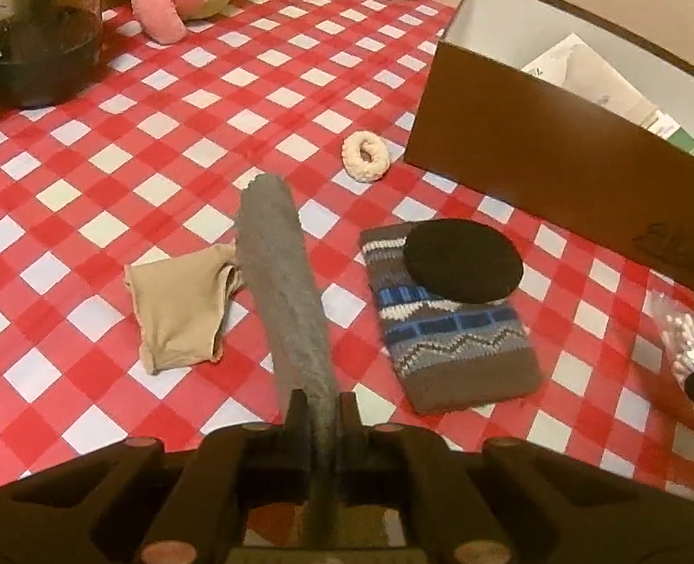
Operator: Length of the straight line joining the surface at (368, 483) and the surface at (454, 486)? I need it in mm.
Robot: About 23 mm.
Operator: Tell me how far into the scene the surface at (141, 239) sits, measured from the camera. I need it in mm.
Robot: About 348 mm.
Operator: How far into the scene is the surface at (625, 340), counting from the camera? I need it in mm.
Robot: About 371 mm.
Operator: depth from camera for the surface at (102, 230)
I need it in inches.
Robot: About 13.6 in.
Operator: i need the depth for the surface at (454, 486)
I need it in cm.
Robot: About 7.9 cm.
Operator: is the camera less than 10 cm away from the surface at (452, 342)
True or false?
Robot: False.
